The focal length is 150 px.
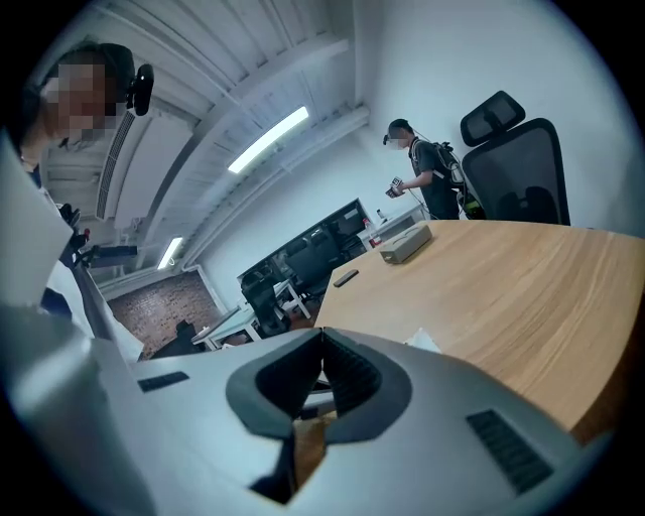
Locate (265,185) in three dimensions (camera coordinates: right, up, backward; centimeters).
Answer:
(-102.9, 127.8, -254.9)

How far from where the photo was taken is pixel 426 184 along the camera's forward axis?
1.015 metres

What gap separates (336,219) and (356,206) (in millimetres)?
487

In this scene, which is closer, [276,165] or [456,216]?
[456,216]

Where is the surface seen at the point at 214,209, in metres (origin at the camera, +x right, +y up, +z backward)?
(-2.472, 1.075, -2.996)

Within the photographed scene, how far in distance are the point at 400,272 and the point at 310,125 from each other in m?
3.128

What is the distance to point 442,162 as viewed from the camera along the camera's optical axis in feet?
2.921

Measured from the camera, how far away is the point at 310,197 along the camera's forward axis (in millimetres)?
2915

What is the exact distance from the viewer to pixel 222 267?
11.992 feet

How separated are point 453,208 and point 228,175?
131.96 inches

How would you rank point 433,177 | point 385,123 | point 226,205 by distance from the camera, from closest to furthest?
point 433,177 < point 385,123 < point 226,205

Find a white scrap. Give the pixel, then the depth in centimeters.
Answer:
(423, 342), 20.9 centimeters

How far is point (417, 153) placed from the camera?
0.945 m

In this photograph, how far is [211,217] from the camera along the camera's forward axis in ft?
9.564

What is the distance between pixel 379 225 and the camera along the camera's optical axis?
7.453 feet

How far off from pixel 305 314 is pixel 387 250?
2.119 meters

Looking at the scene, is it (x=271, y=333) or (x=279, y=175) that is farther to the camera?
(x=279, y=175)

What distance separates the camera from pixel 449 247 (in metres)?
0.468
